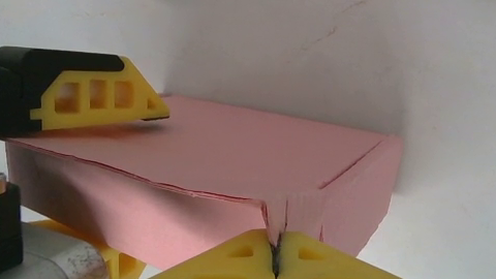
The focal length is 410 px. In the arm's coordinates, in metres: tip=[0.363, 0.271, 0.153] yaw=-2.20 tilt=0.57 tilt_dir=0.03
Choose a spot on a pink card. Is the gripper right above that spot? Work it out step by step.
Pink card: at (165, 189)
Where the gripper would land: (313, 218)
Gap right in the image ~ -0.036 m
Gap up in the image ~ 0.011 m
Image right, in the arm's axes = (cos(yaw), sin(yaw)) = (cos(-2.20), sin(-2.20)) = (-0.589, -0.808)
Image up, in the arm's axes = (-sin(yaw), cos(yaw)) = (0.808, -0.589)
Move = gap right * image right + gap up * image up = -0.036 * (-0.589, -0.808) + 0.011 * (0.808, -0.589) = (0.030, 0.023) m
Goal = tip + move = (0.363, 0.271) + (0.030, 0.023) = (0.393, 0.294) m
Length of the move = sqrt(0.030**2 + 0.023**2) = 0.038 m
Lined up (within 0.02 m)? 0.038 >= 0.02, so no
